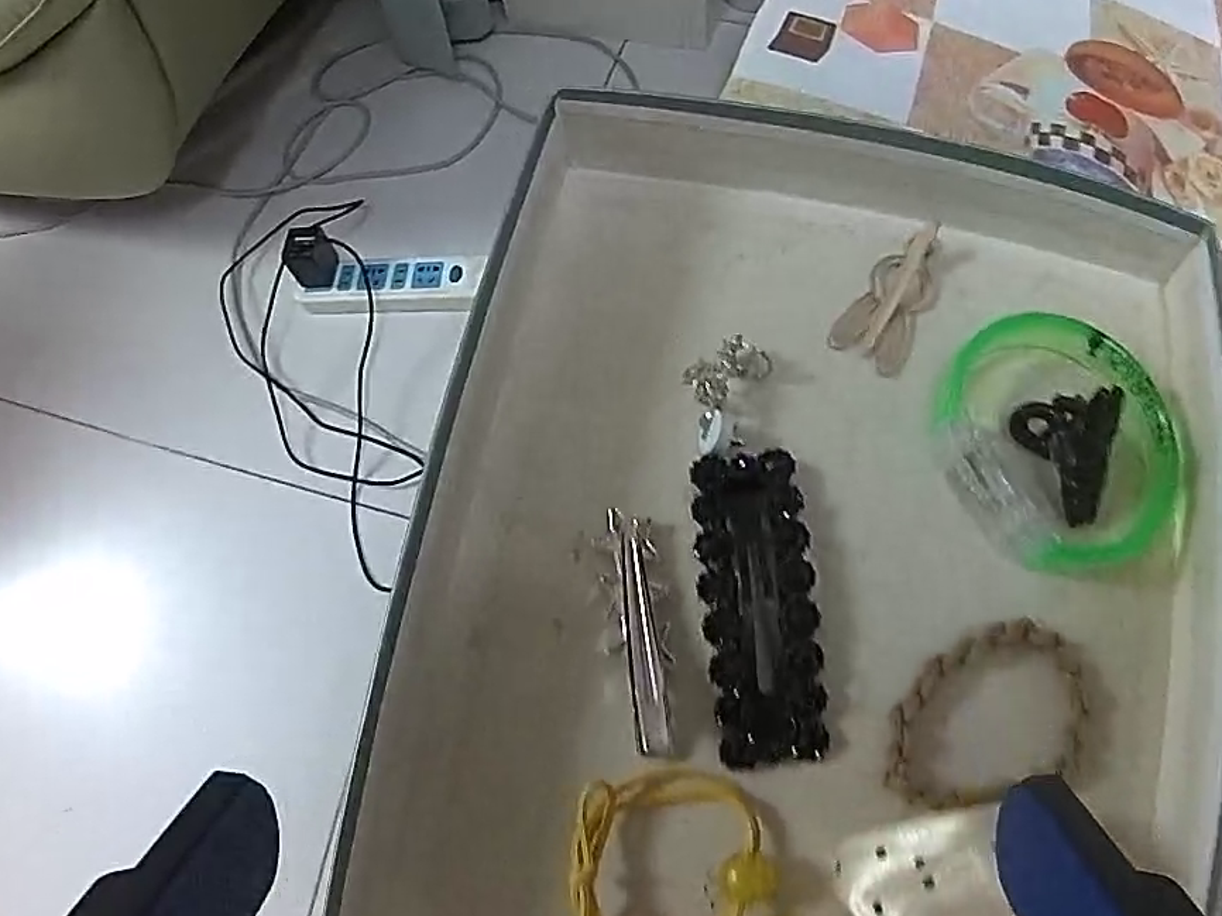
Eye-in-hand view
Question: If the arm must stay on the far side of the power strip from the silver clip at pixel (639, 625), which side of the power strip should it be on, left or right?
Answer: left

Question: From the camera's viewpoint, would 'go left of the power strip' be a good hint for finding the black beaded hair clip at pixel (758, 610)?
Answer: no

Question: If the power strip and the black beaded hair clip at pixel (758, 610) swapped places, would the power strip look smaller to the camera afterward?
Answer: no

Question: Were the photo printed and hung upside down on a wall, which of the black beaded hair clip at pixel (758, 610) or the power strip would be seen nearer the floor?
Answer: the power strip

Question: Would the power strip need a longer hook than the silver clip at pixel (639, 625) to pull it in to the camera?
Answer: yes

